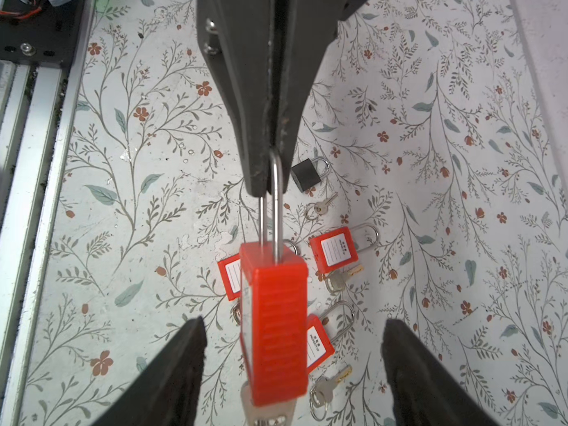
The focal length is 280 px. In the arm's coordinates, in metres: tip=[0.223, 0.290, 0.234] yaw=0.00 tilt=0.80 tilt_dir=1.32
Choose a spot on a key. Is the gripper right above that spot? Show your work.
Key: at (324, 387)
Going straight down, the gripper lands at: (290, 332)
Offset right in the image ≈ 0.090 m
Offset up in the image ≈ -0.093 m
Image right, in the arm's axes = (cos(yaw), sin(yaw)) = (cos(0.00), sin(0.00)) = (1.000, 0.000)
Image up, in the arm's axes = (-sin(yaw), cos(yaw)) = (0.000, 1.000)
Move = offset right * image right + offset up * image up = 0.090 * (1.000, 0.000) + (-0.093) * (0.000, 1.000) = (0.090, -0.093) m
New position = tip + move = (0.223, 0.290) + (0.090, -0.093) = (0.313, 0.197) m
Distance to move = sqrt(0.090^2 + (-0.093)^2) = 0.129 m
Lined up (within 0.02 m)? 0.129 >= 0.02, so no
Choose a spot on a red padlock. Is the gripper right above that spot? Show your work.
Red padlock: at (335, 252)
Going straight down, the gripper lands at: (290, 332)
Offset right in the image ≈ 0.101 m
Offset up in the image ≈ 0.036 m
Image right, in the arm's axes = (cos(yaw), sin(yaw)) = (cos(0.00), sin(0.00)) = (1.000, 0.000)
Image up, in the arm's axes = (-sin(yaw), cos(yaw)) = (0.000, 1.000)
Move = offset right * image right + offset up * image up = 0.101 * (1.000, 0.000) + 0.036 * (0.000, 1.000) = (0.101, 0.036) m
New position = tip + move = (0.223, 0.290) + (0.101, 0.036) = (0.324, 0.326) m
Distance to move = sqrt(0.101^2 + 0.036^2) = 0.107 m
Lined up (within 0.02 m)? 0.107 >= 0.02, so no
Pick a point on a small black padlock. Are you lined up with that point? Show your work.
Small black padlock: at (305, 175)
Going straight down, the gripper lands at: (290, 332)
Offset right in the image ≈ 0.069 m
Offset up in the image ≈ 0.121 m
Image right, in the arm's axes = (cos(yaw), sin(yaw)) = (cos(0.00), sin(0.00)) = (1.000, 0.000)
Image up, in the arm's axes = (-sin(yaw), cos(yaw)) = (0.000, 1.000)
Move = offset right * image right + offset up * image up = 0.069 * (1.000, 0.000) + 0.121 * (0.000, 1.000) = (0.069, 0.121) m
New position = tip + move = (0.223, 0.290) + (0.069, 0.121) = (0.292, 0.411) m
Distance to move = sqrt(0.069^2 + 0.121^2) = 0.139 m
Lined up (within 0.02 m)? 0.139 >= 0.02, so no
